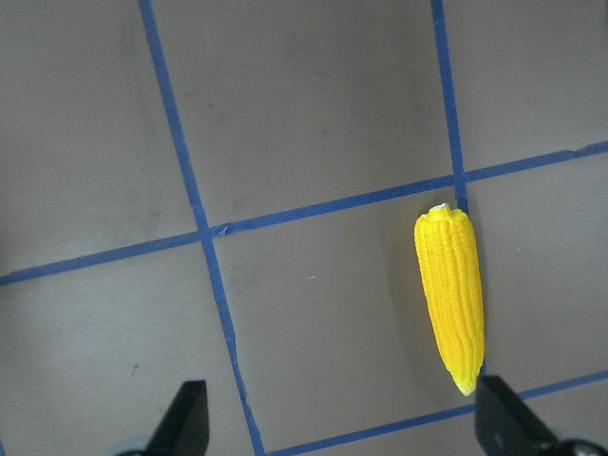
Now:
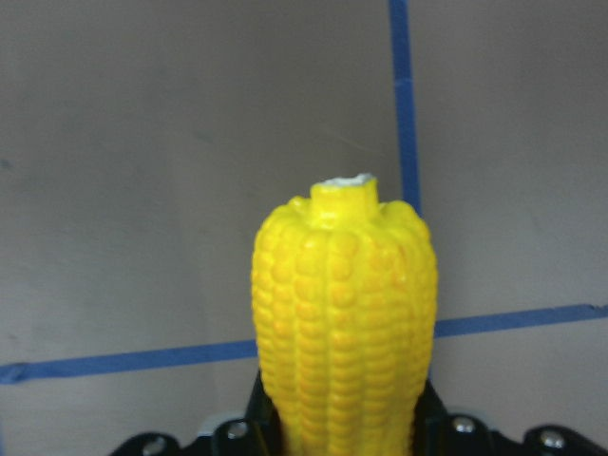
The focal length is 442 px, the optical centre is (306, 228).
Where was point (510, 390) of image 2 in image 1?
[520, 211]
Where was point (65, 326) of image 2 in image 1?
[250, 198]
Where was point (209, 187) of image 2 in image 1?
[325, 104]
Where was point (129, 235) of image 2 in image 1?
[282, 139]
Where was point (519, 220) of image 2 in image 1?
[517, 101]
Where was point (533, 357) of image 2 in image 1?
[533, 188]
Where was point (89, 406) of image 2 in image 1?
[268, 245]
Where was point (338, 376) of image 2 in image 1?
moved
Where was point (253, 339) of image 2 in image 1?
[359, 195]
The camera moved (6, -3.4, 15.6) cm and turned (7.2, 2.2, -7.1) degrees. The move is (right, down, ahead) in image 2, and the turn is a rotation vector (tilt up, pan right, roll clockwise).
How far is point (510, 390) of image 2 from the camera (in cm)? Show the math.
In image 1: (520, 211)
Lens distortion: small
Corrected for the turn = (520, 211) rotated by (-7.2, -2.2, 7.1) degrees = (498, 292)
Shift in y = 292 - 390 = -98 px
Pixels from centre = 292 - 228 = 64 px
Depth = (focal length × move down - pixels from centre × move ahead) / shift = (442 × (-3.4) - 64 × 15.6) / (-98) = (-1502.8 - 998.4) / (-98) = -2501.2 / (-98) = 25.5 cm
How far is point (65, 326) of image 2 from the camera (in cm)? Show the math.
In image 1: (250, 198)
Lens distortion: small
Corrected for the turn = (250, 198) rotated by (-7.2, -2.2, 7.1) degrees = (234, 246)
Shift in x = 234 - 65 = 169 px
Pixels from centre = 234 - 306 = -72 px
Depth = (focal length × move right - pixels from centre × move ahead) / shift = (442 × 6 - (-72) × 15.6) / 169 = (2652 - (-1123.2)) / 169 = 3775.2 / 169 = 22.3 cm
